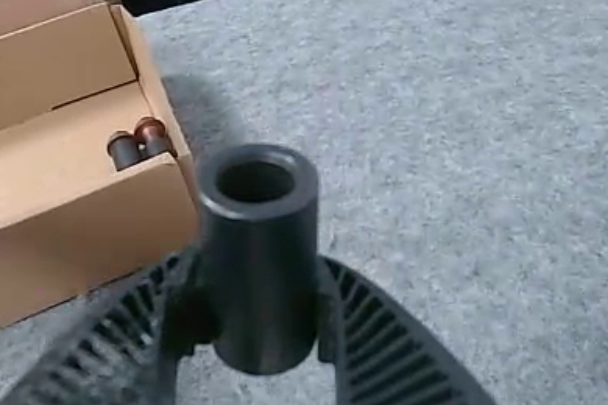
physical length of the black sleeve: 4 centimeters
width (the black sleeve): 2 centimeters
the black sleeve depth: 11 centimeters
